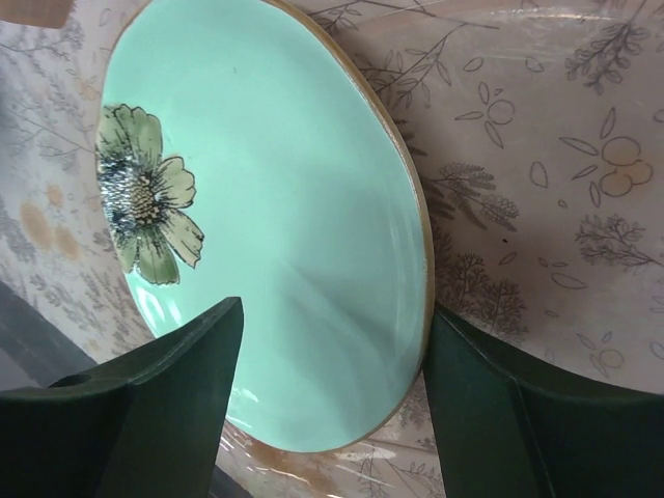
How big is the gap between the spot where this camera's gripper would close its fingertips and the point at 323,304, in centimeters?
2.3

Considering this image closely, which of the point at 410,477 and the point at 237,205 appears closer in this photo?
the point at 237,205

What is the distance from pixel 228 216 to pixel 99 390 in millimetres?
134

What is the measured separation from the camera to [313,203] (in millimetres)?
160

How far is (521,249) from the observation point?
0.475ft

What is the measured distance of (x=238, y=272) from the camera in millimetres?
200

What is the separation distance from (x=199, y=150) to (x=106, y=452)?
0.492 feet

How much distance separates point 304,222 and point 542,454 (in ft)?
0.401

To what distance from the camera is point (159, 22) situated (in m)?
0.153

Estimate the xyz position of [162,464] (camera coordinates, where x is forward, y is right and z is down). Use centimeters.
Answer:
(8.0, -3.4, 4.2)

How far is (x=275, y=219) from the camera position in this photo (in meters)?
0.176

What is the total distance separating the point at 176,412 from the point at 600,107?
140 mm

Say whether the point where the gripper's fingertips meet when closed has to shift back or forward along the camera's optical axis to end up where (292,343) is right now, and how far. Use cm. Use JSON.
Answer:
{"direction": "forward", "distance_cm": 4.0}

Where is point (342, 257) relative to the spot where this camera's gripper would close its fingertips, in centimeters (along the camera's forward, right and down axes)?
(0.9, 0.5, -1.7)

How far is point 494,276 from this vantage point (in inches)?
6.04

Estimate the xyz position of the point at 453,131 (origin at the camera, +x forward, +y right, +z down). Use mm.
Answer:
(142, 42, -43)

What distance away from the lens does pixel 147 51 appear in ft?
0.543

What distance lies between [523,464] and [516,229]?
95 millimetres

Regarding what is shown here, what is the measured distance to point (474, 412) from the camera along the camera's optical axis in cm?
8.7

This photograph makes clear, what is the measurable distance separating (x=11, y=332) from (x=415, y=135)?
1.675ft

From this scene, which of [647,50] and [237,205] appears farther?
[237,205]

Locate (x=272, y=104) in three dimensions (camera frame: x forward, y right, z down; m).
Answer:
(0.152, -0.022, -0.056)

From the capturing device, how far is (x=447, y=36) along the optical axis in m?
0.133

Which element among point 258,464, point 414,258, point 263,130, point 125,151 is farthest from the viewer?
point 258,464

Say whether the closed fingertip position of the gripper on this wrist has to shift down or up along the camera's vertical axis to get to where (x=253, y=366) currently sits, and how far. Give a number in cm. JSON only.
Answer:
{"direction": "down", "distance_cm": 3.8}

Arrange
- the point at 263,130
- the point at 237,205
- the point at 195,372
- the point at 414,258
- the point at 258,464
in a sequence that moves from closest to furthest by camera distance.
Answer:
the point at 195,372 → the point at 414,258 → the point at 263,130 → the point at 237,205 → the point at 258,464

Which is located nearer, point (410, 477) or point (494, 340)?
point (494, 340)
